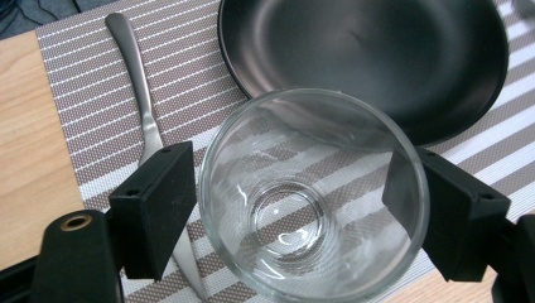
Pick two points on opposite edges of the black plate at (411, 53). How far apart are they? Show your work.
True span ≈ 18.8 cm
Opposite edges: (231, 72), (505, 72)
Span in the image = 505 - 231 = 274 px
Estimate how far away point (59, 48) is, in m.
0.220
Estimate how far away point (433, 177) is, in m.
0.080
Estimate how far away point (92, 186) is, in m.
0.183
